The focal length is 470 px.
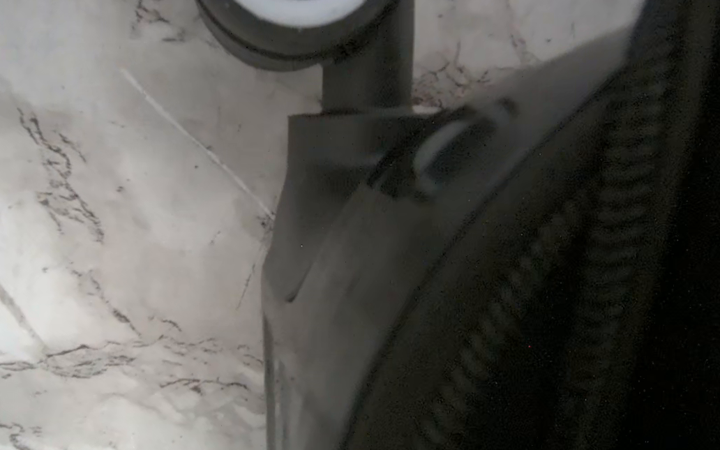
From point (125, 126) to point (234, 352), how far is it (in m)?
0.079

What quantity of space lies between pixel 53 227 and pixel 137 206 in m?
0.025

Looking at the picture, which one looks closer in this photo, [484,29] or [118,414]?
[118,414]

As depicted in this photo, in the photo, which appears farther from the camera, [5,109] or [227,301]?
[227,301]

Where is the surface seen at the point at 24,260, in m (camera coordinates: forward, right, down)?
(0.128, -0.101, 0.010)

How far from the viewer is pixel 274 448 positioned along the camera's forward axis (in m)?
0.150

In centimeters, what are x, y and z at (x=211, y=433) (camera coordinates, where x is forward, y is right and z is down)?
(16.2, -5.4, 7.0)

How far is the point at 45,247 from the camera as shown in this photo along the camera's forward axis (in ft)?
0.426

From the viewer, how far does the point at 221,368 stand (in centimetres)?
15.9

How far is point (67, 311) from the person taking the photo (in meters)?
0.136

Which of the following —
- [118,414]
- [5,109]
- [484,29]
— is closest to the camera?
[5,109]

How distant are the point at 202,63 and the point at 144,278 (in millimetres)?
67

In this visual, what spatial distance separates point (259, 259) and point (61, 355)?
2.73 inches

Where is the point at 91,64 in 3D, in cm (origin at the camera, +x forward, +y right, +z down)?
(12.6, -7.9, -4.4)

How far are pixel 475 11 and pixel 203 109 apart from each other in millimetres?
101

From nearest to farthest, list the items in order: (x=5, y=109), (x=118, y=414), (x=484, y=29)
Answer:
(x=5, y=109), (x=118, y=414), (x=484, y=29)

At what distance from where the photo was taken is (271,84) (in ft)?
0.486

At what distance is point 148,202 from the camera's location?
5.50 inches

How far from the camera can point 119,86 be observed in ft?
0.428

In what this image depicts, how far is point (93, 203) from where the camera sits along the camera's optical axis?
13.3cm

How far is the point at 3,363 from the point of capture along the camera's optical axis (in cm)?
13.1

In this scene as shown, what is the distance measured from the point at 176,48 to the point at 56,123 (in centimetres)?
4.1
